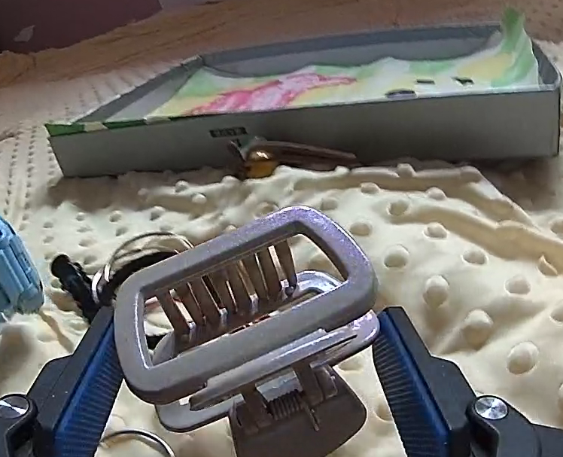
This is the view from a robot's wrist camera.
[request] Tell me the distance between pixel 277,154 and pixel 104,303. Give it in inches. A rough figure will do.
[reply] Somewhere around 4 inches.
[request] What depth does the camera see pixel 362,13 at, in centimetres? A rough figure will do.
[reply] 89 centimetres or so.
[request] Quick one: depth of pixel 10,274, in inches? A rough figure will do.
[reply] Looks like 6 inches.
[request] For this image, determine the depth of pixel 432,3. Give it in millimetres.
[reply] 749 millimetres.
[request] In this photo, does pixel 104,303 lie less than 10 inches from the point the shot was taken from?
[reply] Yep.
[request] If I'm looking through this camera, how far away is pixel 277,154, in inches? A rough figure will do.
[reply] It's about 9 inches away.
